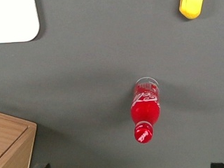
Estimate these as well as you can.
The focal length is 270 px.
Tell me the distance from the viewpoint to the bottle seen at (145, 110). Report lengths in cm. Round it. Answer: 45 cm
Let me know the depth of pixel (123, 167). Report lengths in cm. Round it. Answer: 65 cm
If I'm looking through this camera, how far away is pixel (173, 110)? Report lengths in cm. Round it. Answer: 58 cm
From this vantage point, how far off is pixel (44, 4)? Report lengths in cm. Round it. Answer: 54 cm
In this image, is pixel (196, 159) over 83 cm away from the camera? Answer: No
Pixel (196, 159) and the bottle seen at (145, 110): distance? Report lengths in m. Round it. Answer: 0.26 m
